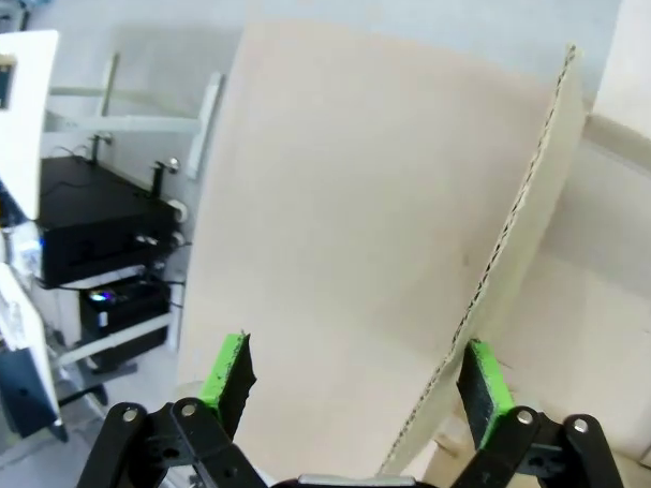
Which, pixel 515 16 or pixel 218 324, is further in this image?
pixel 515 16

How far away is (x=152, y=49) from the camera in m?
1.676

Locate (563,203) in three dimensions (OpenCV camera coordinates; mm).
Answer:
(191, -34, 272)

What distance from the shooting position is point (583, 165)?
258 millimetres

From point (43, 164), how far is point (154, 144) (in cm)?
63.0

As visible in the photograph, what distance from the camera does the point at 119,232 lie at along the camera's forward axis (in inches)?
54.10

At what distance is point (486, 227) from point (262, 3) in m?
1.435

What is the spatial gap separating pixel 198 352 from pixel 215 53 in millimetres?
1399

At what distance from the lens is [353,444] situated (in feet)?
1.374

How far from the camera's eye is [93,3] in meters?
1.917

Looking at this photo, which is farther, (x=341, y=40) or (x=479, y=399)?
(x=341, y=40)

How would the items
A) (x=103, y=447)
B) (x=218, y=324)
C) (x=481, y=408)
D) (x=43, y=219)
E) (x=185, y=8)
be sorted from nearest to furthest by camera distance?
(x=103, y=447)
(x=481, y=408)
(x=218, y=324)
(x=43, y=219)
(x=185, y=8)

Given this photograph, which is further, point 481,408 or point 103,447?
point 481,408

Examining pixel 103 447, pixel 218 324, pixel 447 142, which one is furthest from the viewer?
pixel 218 324

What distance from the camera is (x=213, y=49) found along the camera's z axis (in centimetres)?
148.6

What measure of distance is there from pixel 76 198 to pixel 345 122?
143.6 cm

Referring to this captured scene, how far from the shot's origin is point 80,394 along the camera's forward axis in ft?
8.071

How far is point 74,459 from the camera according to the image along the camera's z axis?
229.8cm

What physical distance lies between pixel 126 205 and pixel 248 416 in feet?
4.154

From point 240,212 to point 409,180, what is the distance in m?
0.200

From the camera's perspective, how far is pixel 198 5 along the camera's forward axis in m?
1.485

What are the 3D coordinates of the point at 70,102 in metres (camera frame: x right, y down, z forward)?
(-1.726, -0.962, 2.112)

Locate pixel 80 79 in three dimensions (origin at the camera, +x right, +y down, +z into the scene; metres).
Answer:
(-1.620, -1.091, 2.059)
